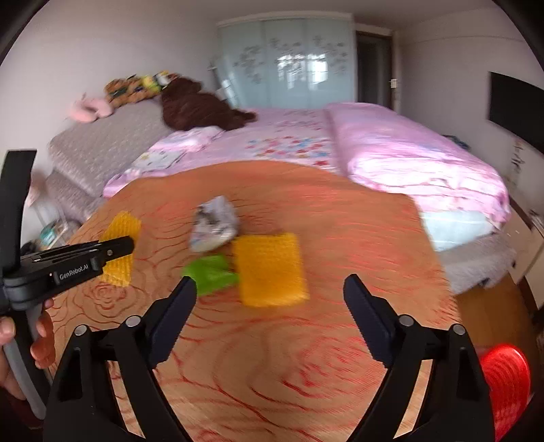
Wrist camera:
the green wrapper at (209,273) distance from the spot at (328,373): 13.8 cm.
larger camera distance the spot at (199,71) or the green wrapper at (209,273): The spot at (199,71).
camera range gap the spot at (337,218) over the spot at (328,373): 14.9 cm.
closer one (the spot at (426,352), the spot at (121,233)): The spot at (426,352).
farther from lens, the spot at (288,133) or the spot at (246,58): The spot at (246,58).
